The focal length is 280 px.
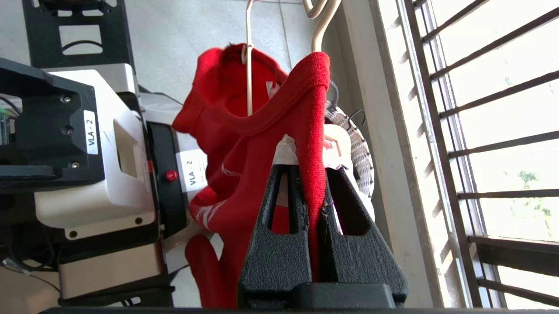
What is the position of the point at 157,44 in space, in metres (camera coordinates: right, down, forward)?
(-0.443, -0.399, 0.997)

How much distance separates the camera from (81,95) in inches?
10.05

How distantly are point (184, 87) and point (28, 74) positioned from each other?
82.3 centimetres

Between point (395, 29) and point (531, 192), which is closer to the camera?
point (531, 192)

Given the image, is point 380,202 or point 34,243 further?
point 380,202

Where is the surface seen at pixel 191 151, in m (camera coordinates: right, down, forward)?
(-0.232, -0.015, 0.727)

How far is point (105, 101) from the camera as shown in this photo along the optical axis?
0.978 feet

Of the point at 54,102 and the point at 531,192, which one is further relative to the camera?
the point at 531,192

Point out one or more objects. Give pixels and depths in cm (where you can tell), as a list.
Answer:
- collar [316, 72]
- laundry basket [361, 150]: 79.4 cm

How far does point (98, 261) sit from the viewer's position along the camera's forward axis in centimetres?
43.8

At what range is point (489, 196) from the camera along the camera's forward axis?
775 mm

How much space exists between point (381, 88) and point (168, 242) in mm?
835

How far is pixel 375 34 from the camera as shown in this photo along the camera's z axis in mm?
998

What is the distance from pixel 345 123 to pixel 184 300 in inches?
29.04

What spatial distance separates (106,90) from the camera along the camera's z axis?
0.308m

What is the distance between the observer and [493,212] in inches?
32.79

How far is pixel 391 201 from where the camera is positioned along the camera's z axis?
3.360 ft

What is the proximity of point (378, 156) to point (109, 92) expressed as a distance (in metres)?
0.936
